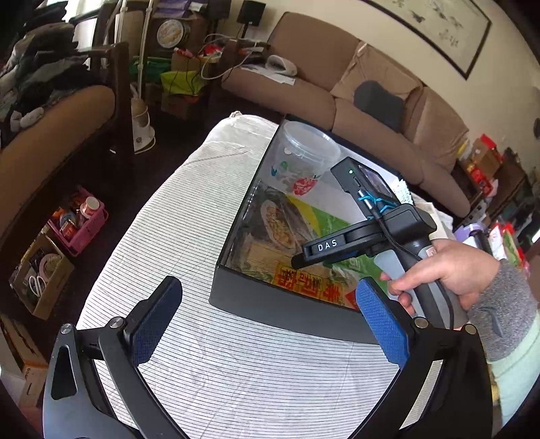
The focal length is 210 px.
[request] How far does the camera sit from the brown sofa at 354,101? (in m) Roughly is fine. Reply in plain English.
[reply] That's 1.12 meters.
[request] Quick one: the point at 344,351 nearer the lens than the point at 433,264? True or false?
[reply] false
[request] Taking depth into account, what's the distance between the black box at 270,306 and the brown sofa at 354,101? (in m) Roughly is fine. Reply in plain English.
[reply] Approximately 1.38 meters.
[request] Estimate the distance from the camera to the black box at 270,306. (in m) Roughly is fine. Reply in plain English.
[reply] It's roughly 0.18 meters from the lens.
